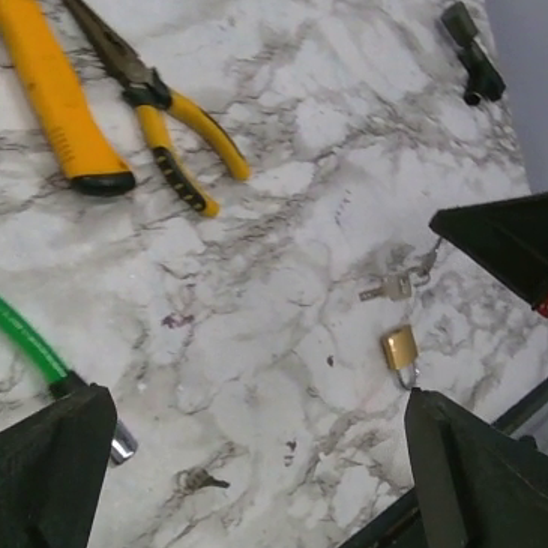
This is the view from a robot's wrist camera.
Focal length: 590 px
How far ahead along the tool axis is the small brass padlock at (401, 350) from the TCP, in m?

Roughly 0.243 m ahead of the tips.

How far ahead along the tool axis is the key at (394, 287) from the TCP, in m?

Roughly 0.298 m ahead of the tips.

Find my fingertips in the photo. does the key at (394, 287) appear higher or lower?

In the photo, the key at (394, 287) appears higher than the fingertips.

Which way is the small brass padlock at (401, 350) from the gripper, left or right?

Confirmed: right.

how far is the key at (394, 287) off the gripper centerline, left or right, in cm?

10.9 cm to the right to line up with the key at (394, 287).

